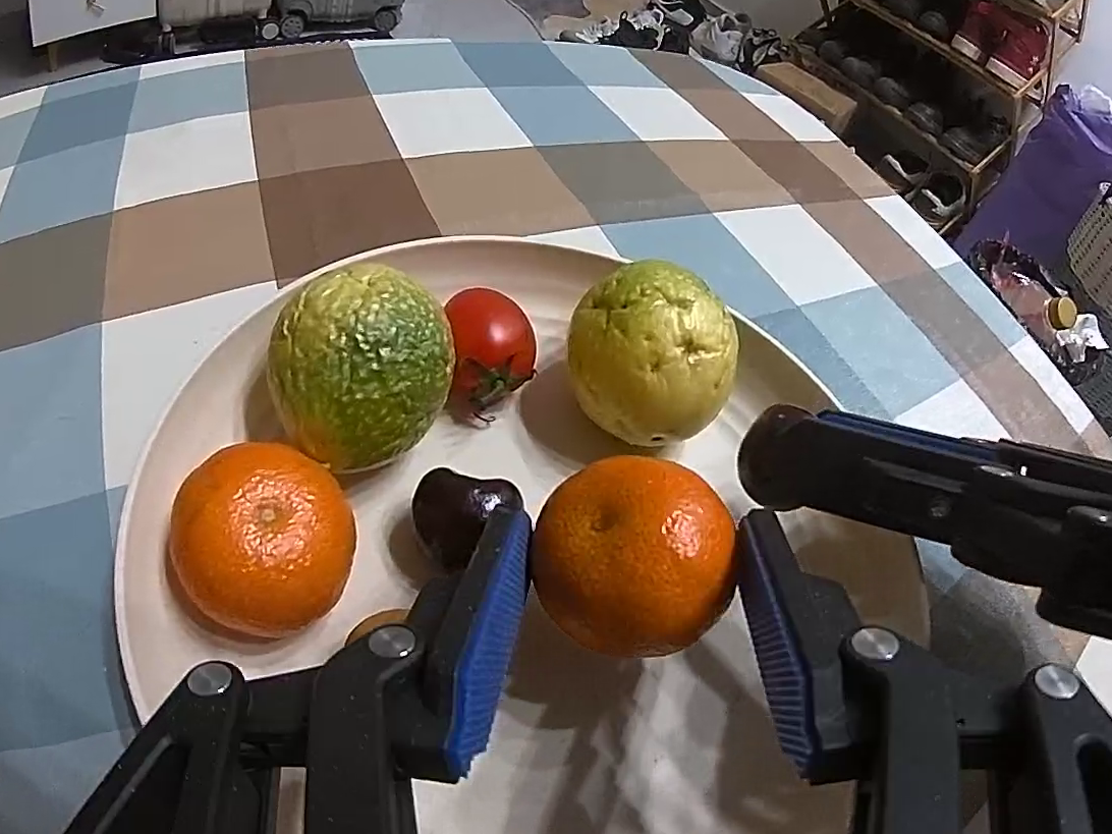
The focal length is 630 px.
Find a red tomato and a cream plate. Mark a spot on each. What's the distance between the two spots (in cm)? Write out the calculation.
Red tomato: pixel (494, 335), depth ≈ 16.5 cm
Cream plate: pixel (629, 832), depth ≈ 11.1 cm
Difference across the image ≈ 11.8 cm
Depth difference = 16.5 − 11.1 = 5.4 cm
Straight-line distance = √(difference across the image² + depth difference²) = √(11.8² + 5.4²) = 13.0 cm
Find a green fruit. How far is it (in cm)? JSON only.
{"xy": [357, 358], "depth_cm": 12.6}
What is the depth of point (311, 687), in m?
0.070
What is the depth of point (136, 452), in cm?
13.3
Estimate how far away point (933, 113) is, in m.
1.337
